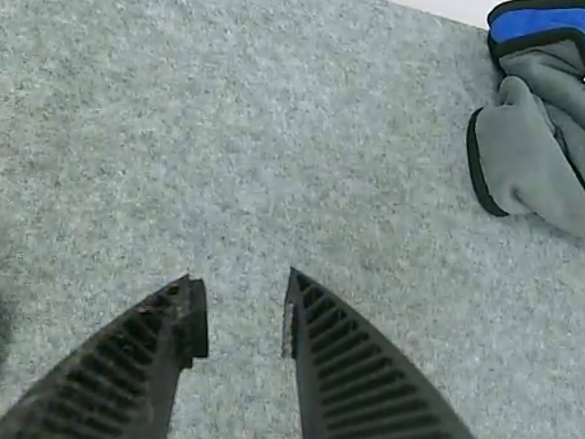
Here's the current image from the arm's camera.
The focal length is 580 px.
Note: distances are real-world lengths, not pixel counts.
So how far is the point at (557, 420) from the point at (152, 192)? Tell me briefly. Best guess: 43.4 centimetres.
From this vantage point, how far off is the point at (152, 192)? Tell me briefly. 41.1 centimetres.
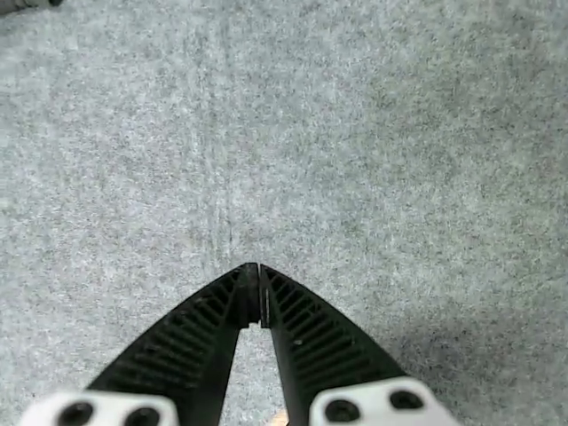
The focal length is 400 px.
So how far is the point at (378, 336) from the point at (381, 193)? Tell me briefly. Best guess: 8.4 centimetres.
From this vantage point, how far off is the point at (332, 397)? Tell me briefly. 7.4 centimetres.
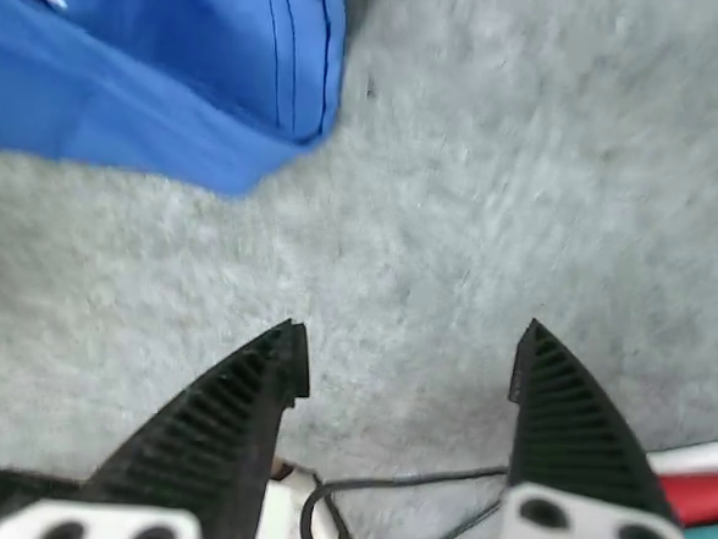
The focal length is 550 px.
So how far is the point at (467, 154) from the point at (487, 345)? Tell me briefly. Best guess: 8.4 centimetres.
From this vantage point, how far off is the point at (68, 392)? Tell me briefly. 25.7 centimetres.
